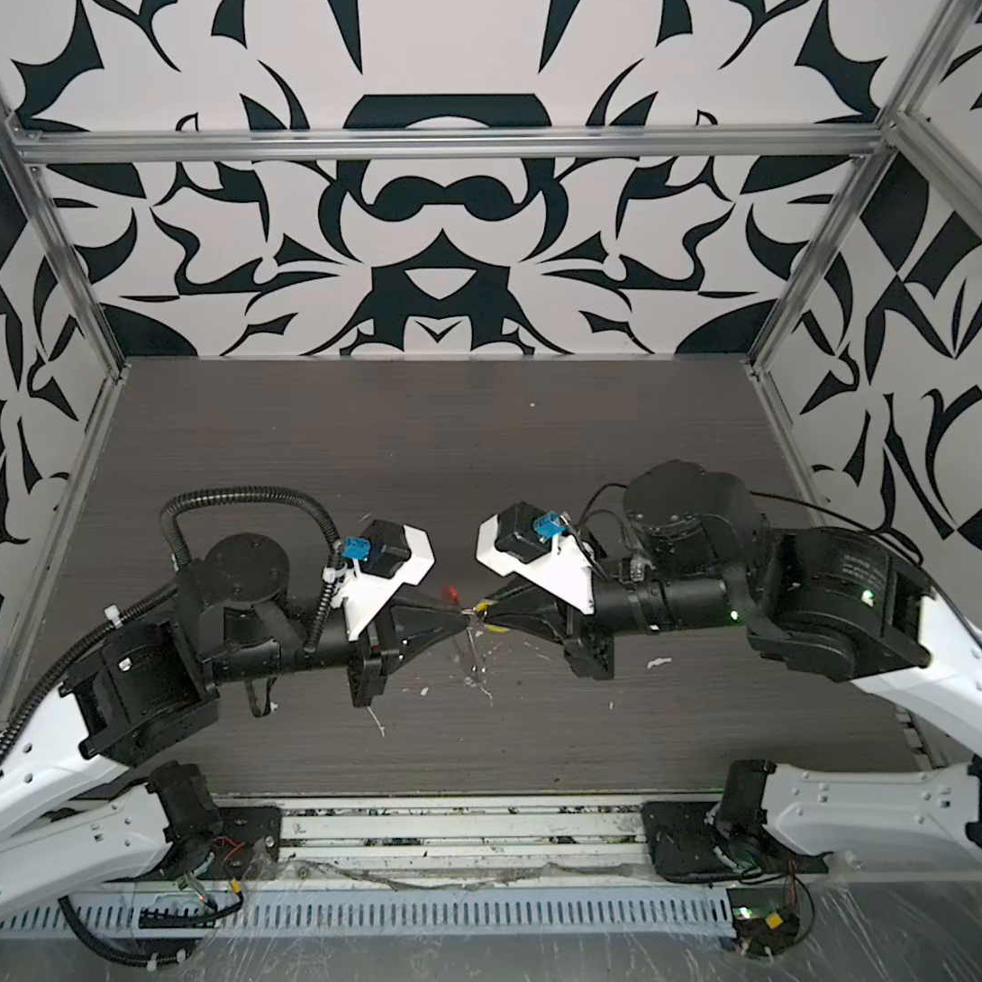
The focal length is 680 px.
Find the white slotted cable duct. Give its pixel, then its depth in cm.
(707, 907), 71.4 cm
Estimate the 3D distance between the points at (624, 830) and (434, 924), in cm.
23.2
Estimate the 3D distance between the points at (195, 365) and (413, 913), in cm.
92.8
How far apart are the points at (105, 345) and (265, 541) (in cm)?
89.6
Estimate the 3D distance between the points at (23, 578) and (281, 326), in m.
0.570
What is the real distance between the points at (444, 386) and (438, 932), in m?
0.795
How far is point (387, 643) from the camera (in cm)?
50.1
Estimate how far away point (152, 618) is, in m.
0.504
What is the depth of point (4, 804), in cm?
42.9
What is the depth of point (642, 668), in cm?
87.7
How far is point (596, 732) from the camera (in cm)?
82.8
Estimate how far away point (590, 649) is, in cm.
47.6
